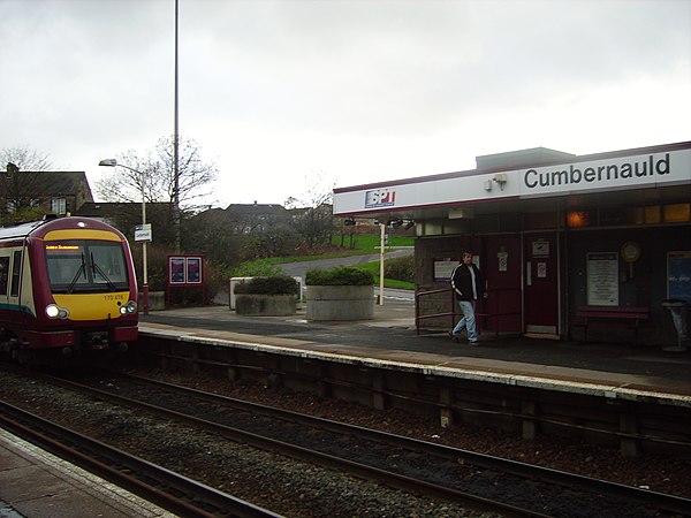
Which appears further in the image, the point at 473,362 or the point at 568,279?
the point at 568,279

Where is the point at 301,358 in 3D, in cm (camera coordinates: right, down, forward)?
(-74, 166, 1133)

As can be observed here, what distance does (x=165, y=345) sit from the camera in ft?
49.7

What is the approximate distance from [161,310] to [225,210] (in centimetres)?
1736

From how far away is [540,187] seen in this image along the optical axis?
1095 centimetres

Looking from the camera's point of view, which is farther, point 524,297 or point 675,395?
point 524,297

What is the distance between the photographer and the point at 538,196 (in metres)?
11.0

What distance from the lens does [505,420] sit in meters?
8.71

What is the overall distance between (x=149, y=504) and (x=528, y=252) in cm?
953

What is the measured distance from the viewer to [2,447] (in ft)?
25.7

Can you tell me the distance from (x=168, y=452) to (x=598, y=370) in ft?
18.8

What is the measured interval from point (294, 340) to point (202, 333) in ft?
8.59

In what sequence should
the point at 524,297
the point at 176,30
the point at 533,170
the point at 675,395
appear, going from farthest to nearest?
the point at 176,30 → the point at 524,297 → the point at 533,170 → the point at 675,395

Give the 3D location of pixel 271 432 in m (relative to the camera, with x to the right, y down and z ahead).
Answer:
(-1.03, 2.39, 9.41)

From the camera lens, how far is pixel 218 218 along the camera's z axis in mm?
35250

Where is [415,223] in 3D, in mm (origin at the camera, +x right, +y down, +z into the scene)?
(1582, -797, 15469)

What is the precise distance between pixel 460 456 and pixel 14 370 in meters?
11.9

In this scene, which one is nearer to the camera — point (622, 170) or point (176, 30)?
point (622, 170)

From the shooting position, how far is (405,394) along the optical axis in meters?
9.95

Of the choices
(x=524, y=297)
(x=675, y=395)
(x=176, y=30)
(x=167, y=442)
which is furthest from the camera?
(x=176, y=30)

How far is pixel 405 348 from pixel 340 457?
4343mm

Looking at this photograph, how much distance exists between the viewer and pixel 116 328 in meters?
13.5

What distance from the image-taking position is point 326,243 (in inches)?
2297
